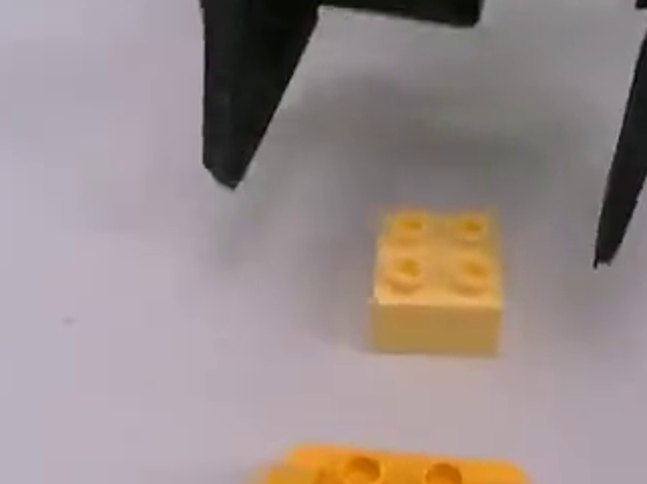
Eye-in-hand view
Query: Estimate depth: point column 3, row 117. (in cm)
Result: 29 centimetres
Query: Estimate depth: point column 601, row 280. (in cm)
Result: 22 centimetres
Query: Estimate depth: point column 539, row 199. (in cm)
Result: 25 centimetres
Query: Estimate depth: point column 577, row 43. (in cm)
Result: 32 centimetres
